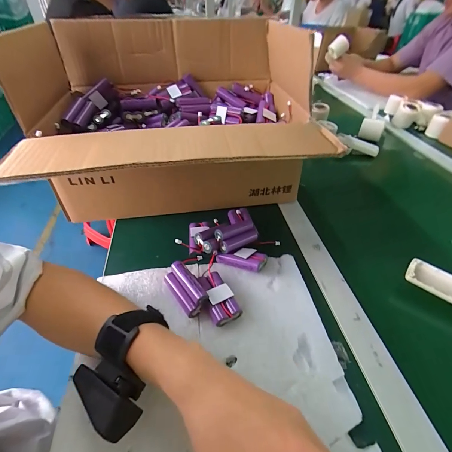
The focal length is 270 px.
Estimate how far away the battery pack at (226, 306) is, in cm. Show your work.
Edge pixels: (203, 274), (228, 322)
Actual span: about 6.8 cm
Span in the image = sqrt((228 - 203)^2 + (322 - 274)^2) = 54 px
Distance = focal length * actual span / span in the image = 270 * 6.8 / 54 = 34.0 cm
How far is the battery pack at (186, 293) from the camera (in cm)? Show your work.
Edge pixels: (171, 265), (201, 309)
Actual span: about 6.7 cm
Span in the image = sqrt((201 - 171)^2 + (309 - 265)^2) = 53 px
Distance = focal length * actual span / span in the image = 270 * 6.7 / 53 = 34.1 cm
